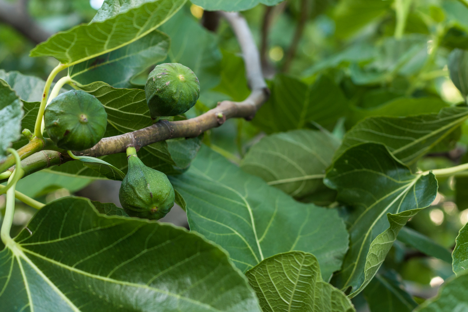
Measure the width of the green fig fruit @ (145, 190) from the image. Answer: About 0.033 m
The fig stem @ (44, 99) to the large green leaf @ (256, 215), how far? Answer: About 0.185 m
